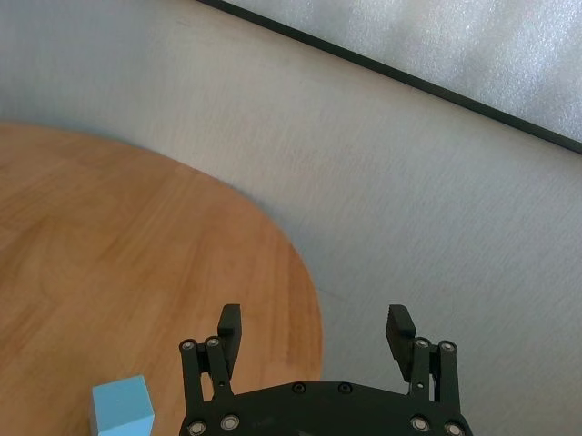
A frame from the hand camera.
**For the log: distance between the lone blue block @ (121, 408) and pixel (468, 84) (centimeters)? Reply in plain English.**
In the real scene, the lone blue block @ (121, 408) and pixel (468, 84) are separated by 47.3 centimeters, point to point.

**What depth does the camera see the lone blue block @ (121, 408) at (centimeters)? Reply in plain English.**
Along the camera's viewing axis, the lone blue block @ (121, 408) is 21.0 centimeters out.

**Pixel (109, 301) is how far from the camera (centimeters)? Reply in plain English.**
In this image, the depth of pixel (109, 301) is roughly 31.1 centimeters.

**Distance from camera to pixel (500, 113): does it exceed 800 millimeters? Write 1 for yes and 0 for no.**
0

